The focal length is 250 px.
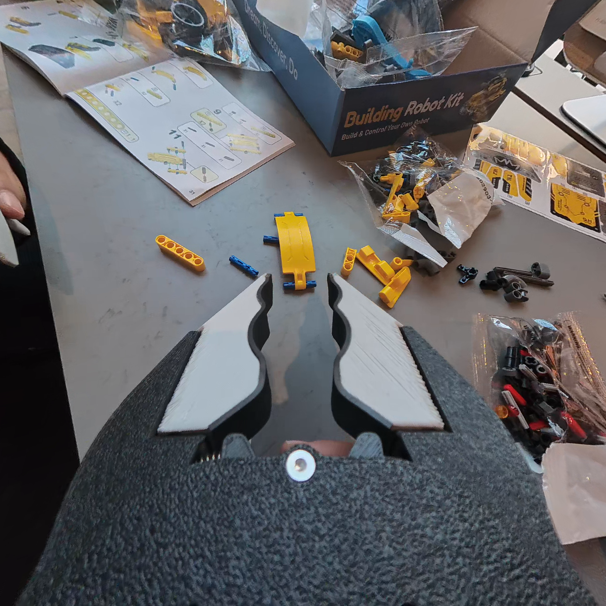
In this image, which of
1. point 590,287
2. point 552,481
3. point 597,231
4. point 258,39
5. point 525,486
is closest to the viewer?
point 525,486

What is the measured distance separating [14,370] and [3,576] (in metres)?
0.149

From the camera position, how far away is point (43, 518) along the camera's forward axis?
177mm

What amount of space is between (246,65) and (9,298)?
0.351 metres

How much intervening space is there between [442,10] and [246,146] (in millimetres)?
326

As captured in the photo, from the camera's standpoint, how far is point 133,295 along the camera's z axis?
0.557 feet

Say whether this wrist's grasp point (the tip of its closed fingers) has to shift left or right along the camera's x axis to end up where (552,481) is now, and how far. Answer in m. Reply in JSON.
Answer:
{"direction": "right", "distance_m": 0.126}

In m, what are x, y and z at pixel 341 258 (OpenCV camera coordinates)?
(0.031, -0.036, 0.204)

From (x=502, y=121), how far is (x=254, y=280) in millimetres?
390

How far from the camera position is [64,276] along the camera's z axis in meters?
0.169

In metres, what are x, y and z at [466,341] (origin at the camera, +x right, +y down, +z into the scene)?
(0.120, 0.028, 0.186)

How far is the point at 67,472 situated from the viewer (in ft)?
0.626

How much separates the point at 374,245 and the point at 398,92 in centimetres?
13.8

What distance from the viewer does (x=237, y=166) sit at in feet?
0.759

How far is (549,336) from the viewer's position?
0.180 m

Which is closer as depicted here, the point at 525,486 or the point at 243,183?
the point at 525,486

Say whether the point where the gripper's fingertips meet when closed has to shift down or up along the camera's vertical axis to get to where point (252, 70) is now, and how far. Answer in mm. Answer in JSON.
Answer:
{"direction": "up", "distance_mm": 261}

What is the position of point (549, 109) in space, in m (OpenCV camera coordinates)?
(0.346, -0.272, 0.357)

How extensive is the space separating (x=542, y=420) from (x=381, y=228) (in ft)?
0.554

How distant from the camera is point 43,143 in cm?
21.5

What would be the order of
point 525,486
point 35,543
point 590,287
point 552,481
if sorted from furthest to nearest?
point 590,287, point 35,543, point 552,481, point 525,486

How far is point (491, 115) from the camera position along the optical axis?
30.5 centimetres

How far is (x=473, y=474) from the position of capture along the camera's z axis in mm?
54

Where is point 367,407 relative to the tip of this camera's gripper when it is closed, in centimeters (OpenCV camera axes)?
(1.7, 4.2, -8.5)

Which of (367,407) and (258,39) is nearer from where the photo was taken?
(367,407)

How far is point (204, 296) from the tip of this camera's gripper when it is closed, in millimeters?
72

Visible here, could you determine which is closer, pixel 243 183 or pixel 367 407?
pixel 367 407
